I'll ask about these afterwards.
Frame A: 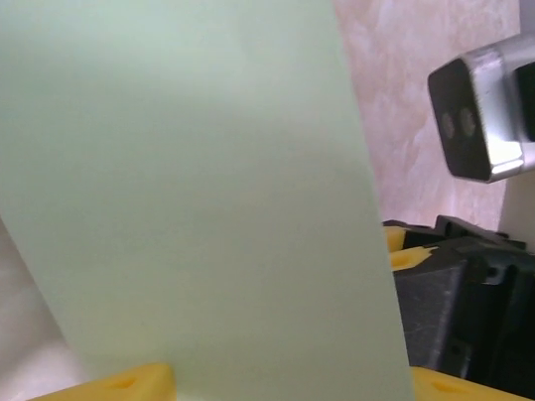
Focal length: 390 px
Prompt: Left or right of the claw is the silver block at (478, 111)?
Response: right

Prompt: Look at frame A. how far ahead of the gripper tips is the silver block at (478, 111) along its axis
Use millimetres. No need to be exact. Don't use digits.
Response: thirty-nine millimetres

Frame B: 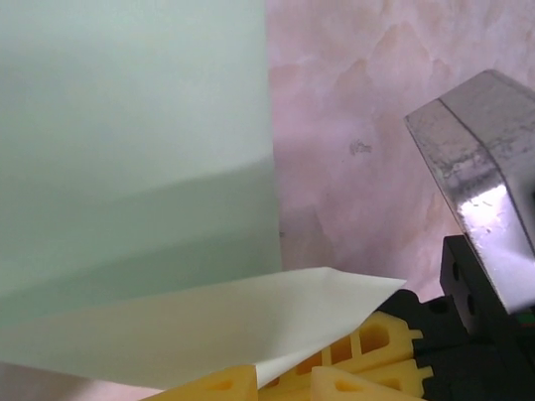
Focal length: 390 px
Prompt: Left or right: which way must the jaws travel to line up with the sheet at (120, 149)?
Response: left

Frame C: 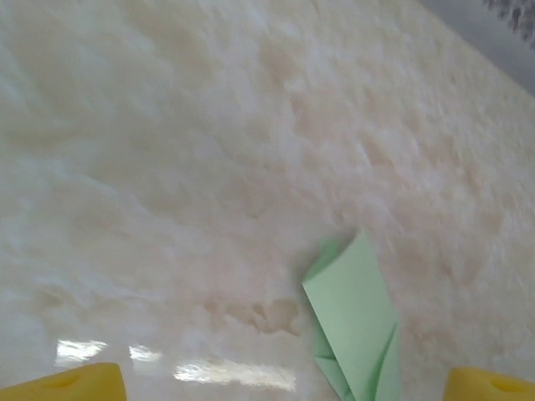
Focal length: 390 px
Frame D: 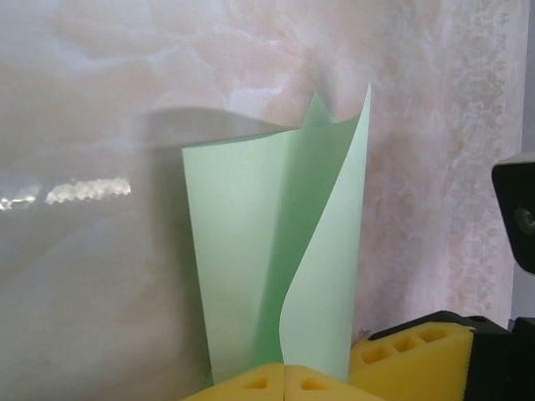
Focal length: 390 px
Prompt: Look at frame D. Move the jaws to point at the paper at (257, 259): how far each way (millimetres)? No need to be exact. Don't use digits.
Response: seven millimetres to the left, twenty-eight millimetres up

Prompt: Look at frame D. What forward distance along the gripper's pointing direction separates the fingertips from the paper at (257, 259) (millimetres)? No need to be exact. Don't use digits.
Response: twelve millimetres

